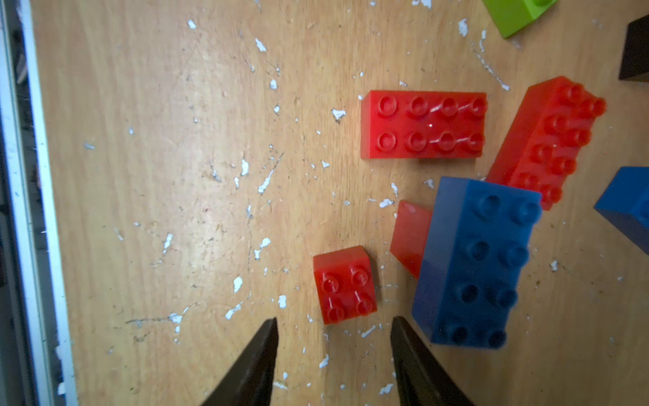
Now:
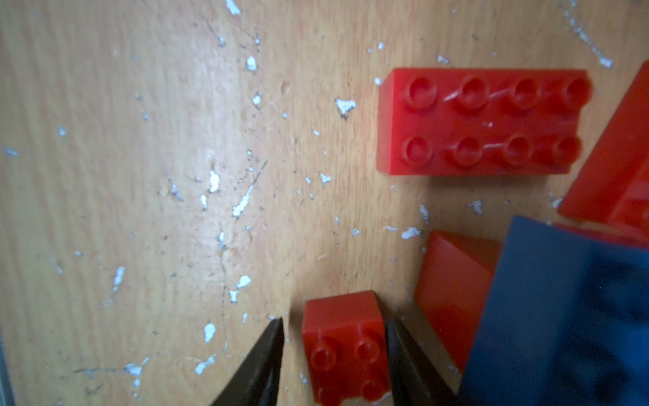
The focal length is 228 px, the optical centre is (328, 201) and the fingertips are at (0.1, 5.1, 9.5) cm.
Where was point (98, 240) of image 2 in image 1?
[153, 213]
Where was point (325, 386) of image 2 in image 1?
[332, 306]
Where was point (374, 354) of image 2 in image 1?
[364, 280]
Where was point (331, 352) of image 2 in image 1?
[334, 281]
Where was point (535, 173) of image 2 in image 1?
[459, 156]
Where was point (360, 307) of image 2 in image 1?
[352, 254]
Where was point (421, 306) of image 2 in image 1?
[394, 255]
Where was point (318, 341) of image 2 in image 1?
[325, 275]
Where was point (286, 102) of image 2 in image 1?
[297, 110]
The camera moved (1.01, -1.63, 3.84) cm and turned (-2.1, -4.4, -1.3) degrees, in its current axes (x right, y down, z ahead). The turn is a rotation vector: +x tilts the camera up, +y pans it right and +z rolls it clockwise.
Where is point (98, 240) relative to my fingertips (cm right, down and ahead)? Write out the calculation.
Match in image 1: (153, 213)
Lens distortion: small
Corrected for the turn = (153, 213) rotated by (2.1, 4.4, 1.3) degrees = (179, 201)
Disparity in x = 179 - 98 = 81 px
Pixels from centre = 179 - 328 = -149 px
Depth = (focal length * move right - pixels from centre * move ahead) / disparity = (228 * 1.01 - (-149) * 3.84) / 81 = (230.28 - (-572.16)) / 81 = 802.44 / 81 = 9.9 cm
Right of the camera = (x - centre x) * depth / focal length = (98 - 328) * 9.9 / 228 = -10.0 cm
Down from the camera = (y - centre y) * depth / focal length = (240 - 201) * 9.9 / 228 = 1.7 cm
From the fingertips = (right, down, depth) - fingertips = (-10.0, 1.7, 9.9) - (0.1, 5.1, 9.5) = (-10.1, -3.4, 0.4) cm
Between the fingers? no
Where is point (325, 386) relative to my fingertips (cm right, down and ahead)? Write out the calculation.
Match in image 1: (332, 306)
Lens distortion: small
Corrected for the turn = (332, 306) rotated by (2.1, 4.4, 1.3) degrees = (347, 297)
Disparity in y = 297 - 386 = -89 px
Pixels from centre = 297 - 201 = 96 px
Depth = (focal length * move down - pixels from centre * move ahead) / disparity = (228 * (-1.63) - 96 * 3.84) / (-89) = (-371.64 - 368.64) / (-89) = -740.28 / (-89) = 8.3 cm
Right of the camera ≈ -0.1 cm
Down from the camera ≈ 6.3 cm
From the fingertips = (right, down, depth) - fingertips = (-0.1, 6.3, 8.3) - (0.1, 5.1, 9.5) = (-0.2, 1.2, -1.2) cm
Between the fingers? yes
